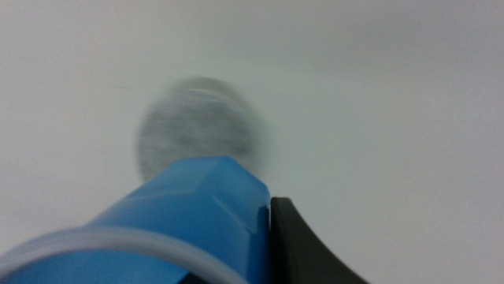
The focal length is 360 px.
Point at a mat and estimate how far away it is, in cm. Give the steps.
Pixel: (197, 125)
Edge pixels: (139, 131), (260, 121)
Size in pixels = √((260 − 139)² + (131 − 121)²) = 121 px
Physical size ≈ 8.0 cm
Distance from the camera = focal length × physical size / size in pixels = 360 × 8.0 / 121 = 23.8 cm
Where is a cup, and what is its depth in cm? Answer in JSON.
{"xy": [181, 217], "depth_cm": 16.7}
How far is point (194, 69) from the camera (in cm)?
23.0
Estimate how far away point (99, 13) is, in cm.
23.9
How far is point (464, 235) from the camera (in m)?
0.20
